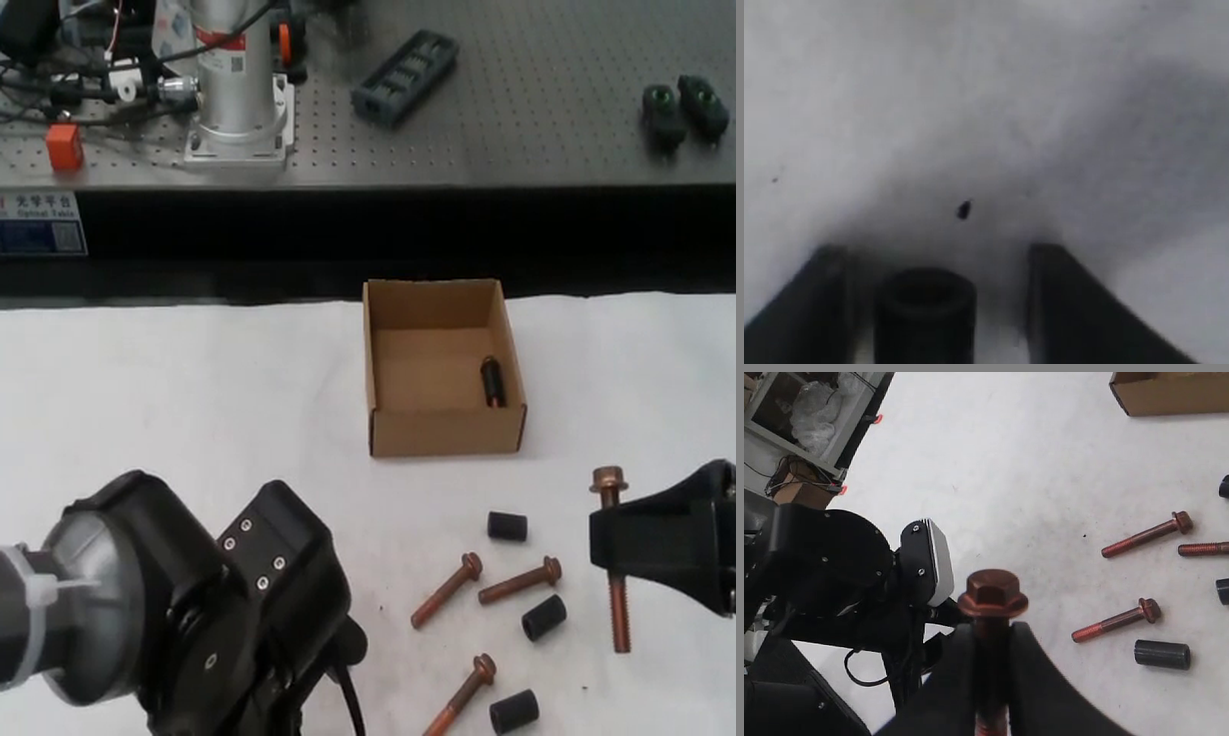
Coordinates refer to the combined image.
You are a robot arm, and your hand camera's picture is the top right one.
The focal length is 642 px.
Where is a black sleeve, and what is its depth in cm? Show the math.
Position in the image: (924, 353)
Edge pixels: (875, 359), (972, 359)
Span in the image = 972 - 875 = 97 px
True span ~ 1.7 cm
Distance from the camera = focal length * true span / span in the image = 642 * 1.7 / 97 = 11.3 cm
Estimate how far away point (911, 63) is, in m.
0.112
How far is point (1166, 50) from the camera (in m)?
0.114
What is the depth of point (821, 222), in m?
0.118
